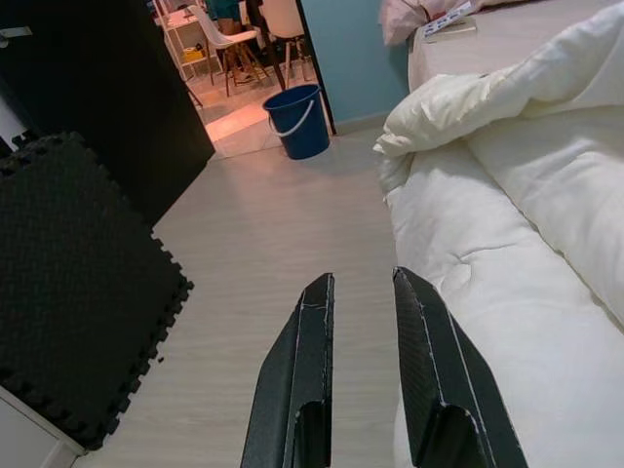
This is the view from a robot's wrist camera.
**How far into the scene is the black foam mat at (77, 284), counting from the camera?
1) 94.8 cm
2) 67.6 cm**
1

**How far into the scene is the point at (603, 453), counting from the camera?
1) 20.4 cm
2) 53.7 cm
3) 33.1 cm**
1

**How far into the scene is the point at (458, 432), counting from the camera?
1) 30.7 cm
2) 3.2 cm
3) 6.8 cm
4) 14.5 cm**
3

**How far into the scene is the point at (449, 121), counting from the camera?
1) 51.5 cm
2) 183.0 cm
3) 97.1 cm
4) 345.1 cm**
1

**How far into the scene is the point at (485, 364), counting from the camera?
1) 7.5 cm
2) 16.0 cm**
1

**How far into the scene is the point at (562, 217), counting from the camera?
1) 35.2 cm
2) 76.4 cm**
1

